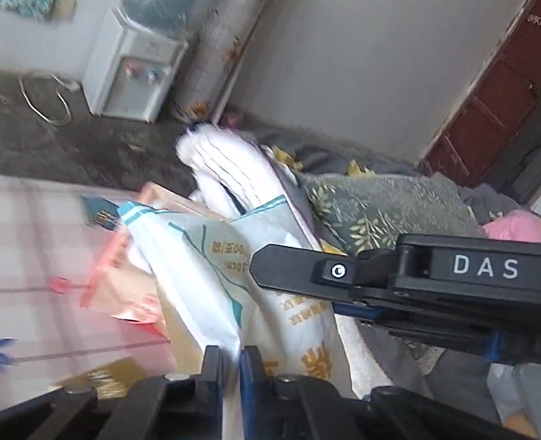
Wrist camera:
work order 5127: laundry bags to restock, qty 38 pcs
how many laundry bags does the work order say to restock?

it says to restock 38 pcs.

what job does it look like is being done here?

picking up a crumpled item

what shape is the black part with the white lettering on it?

it's long and rounded, like a bar with a blunt end.

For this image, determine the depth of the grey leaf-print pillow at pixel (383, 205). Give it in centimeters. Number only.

63

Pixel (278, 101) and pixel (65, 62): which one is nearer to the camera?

pixel (65, 62)

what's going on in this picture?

a black gripper is up close to a crinkled white item with teal and gold markings, with a pile of fabric and other stuff on the floor behind it.

